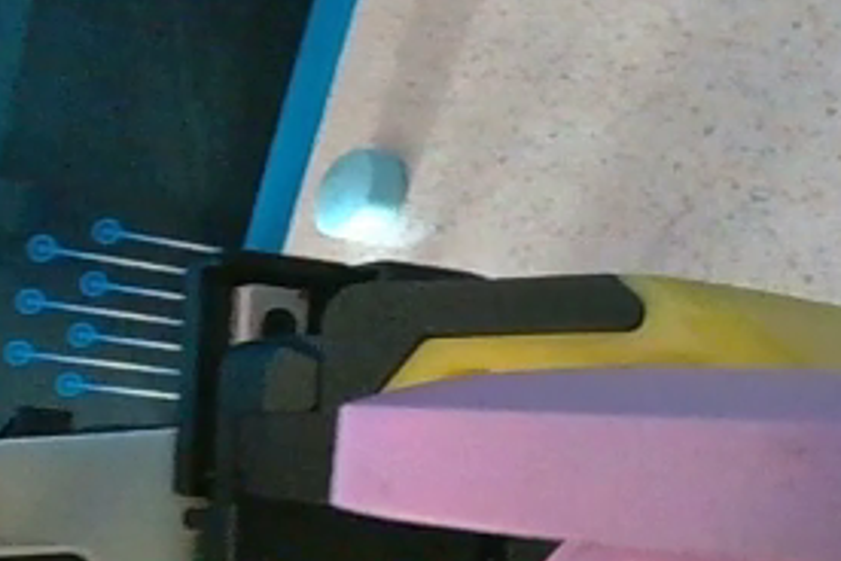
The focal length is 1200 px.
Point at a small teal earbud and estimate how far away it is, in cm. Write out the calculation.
Pixel: (361, 184)
Edge pixels: (361, 150), (361, 242)
Apparent size = 242 - 150 = 92 px
True size: about 4.9 cm
Depth = focal length * true size / apparent size = 1200 * 4.9 / 92 = 63.9 cm
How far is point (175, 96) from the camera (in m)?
0.765
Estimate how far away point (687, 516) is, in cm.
6.7
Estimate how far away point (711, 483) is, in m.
0.066
